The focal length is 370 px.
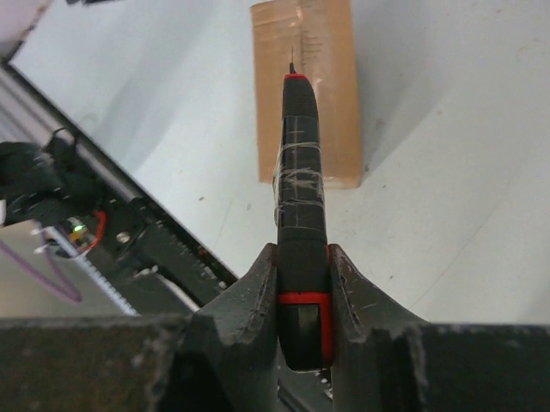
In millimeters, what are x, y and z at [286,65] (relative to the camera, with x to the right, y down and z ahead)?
(12, -133, 350)

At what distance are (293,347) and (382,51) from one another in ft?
1.41

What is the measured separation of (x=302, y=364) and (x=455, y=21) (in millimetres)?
464

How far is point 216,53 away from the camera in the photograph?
0.51m

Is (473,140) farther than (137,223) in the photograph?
No

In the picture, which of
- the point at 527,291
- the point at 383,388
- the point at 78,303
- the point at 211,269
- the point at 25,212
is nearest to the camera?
the point at 383,388

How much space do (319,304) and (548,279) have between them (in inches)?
16.19

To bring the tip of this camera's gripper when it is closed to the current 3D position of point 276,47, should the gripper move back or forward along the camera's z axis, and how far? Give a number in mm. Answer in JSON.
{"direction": "forward", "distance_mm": 205}

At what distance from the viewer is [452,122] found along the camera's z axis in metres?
0.42

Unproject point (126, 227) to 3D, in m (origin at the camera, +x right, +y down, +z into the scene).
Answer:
(-0.205, 0.029, 0.534)

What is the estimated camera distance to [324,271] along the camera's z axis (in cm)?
12.0

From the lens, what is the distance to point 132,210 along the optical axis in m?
0.53

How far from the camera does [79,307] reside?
21.97 inches

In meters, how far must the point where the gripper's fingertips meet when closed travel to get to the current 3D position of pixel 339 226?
0.32

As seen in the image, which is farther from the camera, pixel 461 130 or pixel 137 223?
pixel 137 223

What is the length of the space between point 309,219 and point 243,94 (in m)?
0.40

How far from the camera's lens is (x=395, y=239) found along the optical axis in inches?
17.34

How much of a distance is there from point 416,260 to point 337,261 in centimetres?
35.6

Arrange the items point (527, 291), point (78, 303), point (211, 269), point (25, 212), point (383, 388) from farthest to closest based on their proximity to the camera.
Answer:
point (78, 303) → point (211, 269) → point (25, 212) → point (527, 291) → point (383, 388)

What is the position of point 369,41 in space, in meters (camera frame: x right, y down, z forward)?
(0.119, -0.206, 0.452)

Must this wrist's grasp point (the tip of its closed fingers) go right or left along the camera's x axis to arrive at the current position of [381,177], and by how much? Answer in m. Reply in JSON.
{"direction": "right", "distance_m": 0.119}

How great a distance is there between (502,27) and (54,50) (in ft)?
2.04

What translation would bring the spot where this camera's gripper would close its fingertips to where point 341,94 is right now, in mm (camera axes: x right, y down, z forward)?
(50, -121, 191)

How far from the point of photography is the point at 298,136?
6.14 inches

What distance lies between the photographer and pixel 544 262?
394 mm

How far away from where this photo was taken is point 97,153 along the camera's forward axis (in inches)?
21.90

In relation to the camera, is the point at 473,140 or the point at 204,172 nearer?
the point at 473,140
